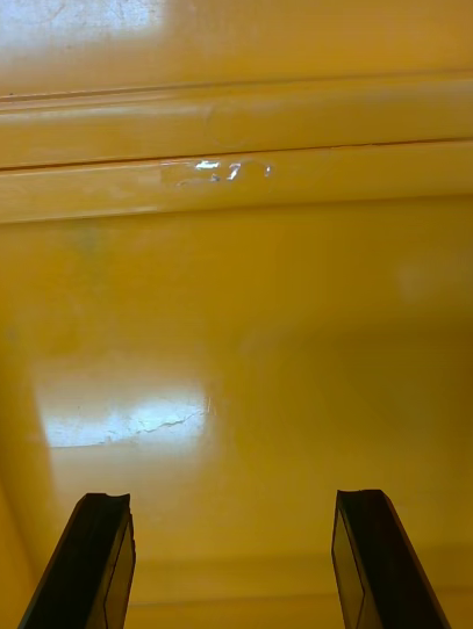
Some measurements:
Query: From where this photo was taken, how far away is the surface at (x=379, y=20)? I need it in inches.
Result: 6.5 inches.
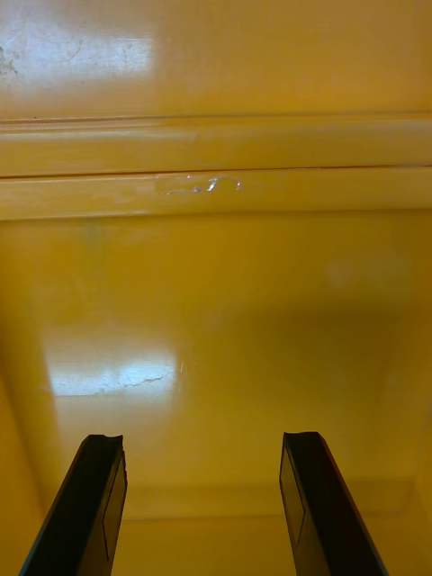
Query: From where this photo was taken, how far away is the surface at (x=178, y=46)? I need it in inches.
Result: 6.5 inches.
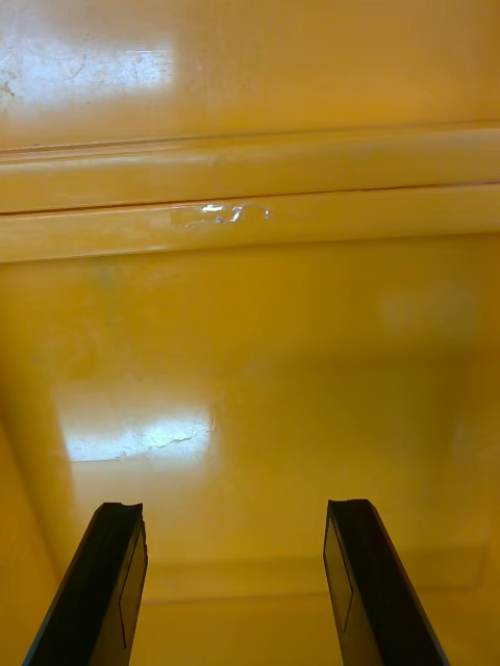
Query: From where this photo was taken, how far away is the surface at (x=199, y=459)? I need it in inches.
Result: 9.7 inches.
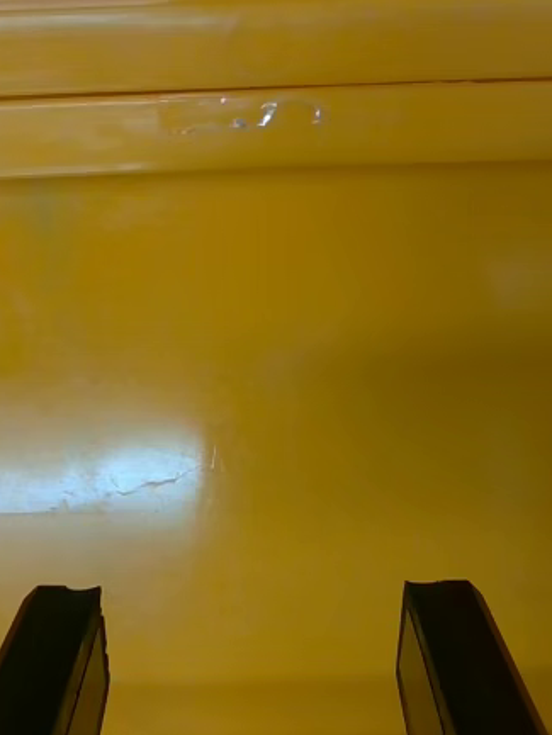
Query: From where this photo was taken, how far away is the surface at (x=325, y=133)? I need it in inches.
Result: 4.9 inches.
